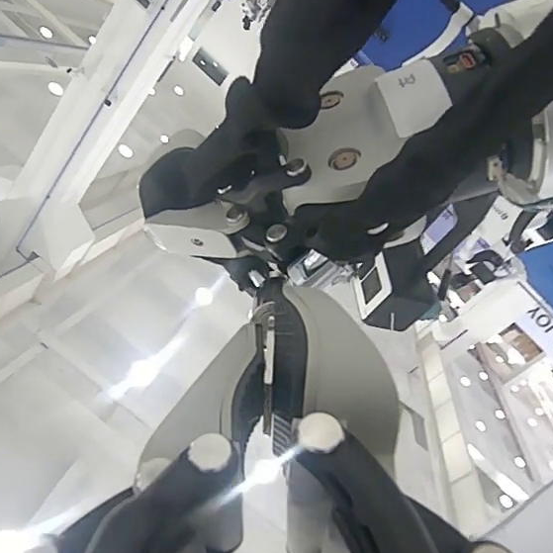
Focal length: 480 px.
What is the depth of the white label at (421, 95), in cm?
16.8
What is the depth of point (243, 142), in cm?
18.6
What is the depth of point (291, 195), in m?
0.194
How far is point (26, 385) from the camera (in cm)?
541.0
